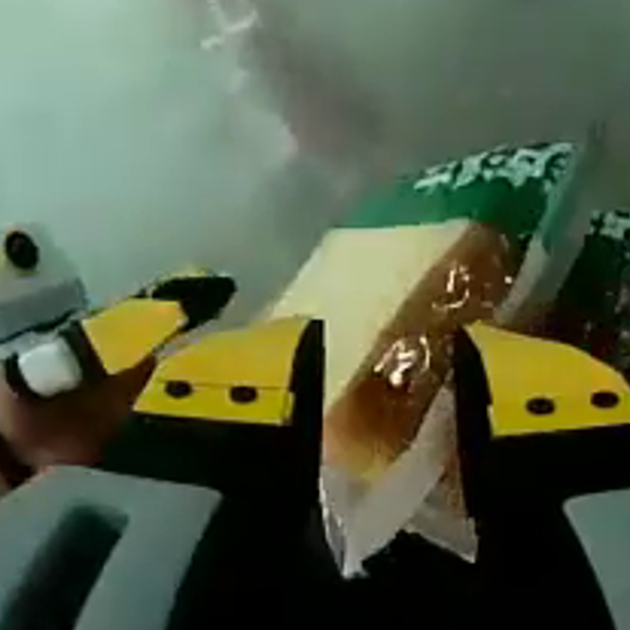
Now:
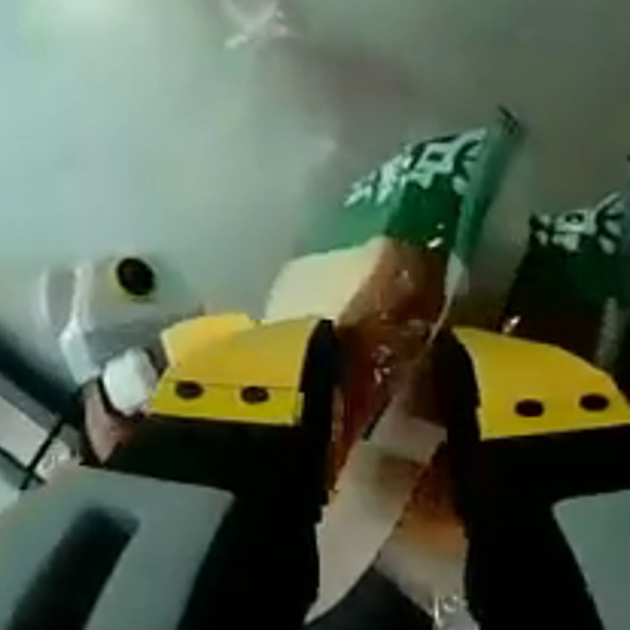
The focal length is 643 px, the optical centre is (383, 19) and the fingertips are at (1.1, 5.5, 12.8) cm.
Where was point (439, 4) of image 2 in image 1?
[421, 40]
